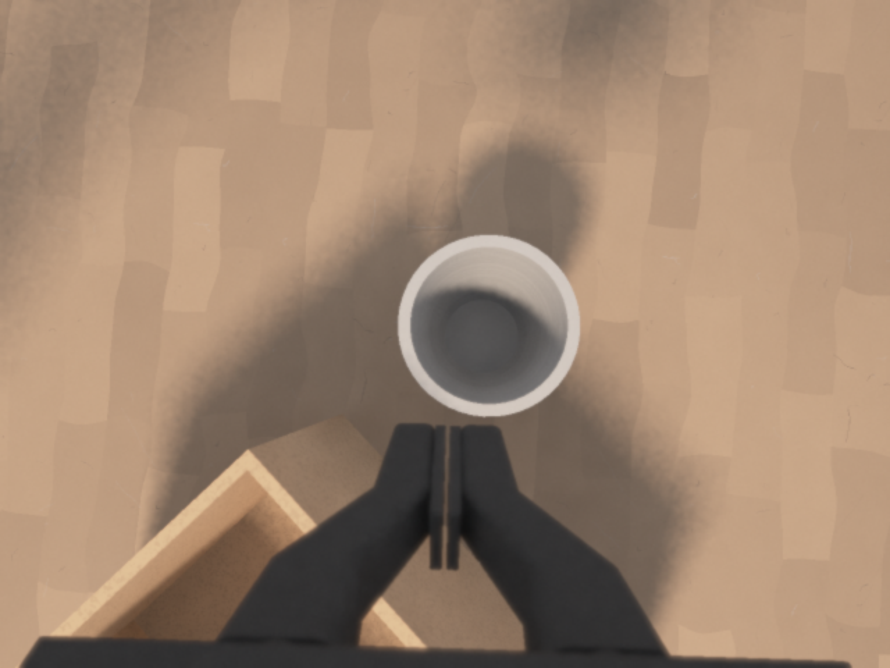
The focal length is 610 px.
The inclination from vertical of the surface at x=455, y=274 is 8 deg.
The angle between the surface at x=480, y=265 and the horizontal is 83 deg.
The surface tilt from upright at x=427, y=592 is 0 deg.
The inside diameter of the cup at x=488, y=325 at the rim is 6.0 centimeters.
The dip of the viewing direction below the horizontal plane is 86 deg.
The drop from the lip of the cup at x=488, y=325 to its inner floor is 7.6 centimeters.
